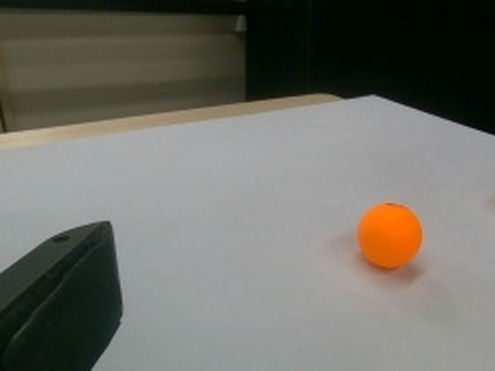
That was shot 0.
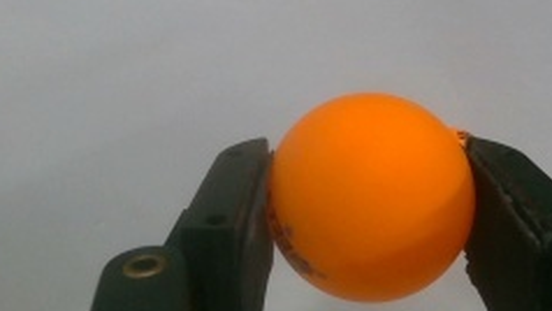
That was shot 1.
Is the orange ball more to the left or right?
right
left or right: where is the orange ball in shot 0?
right
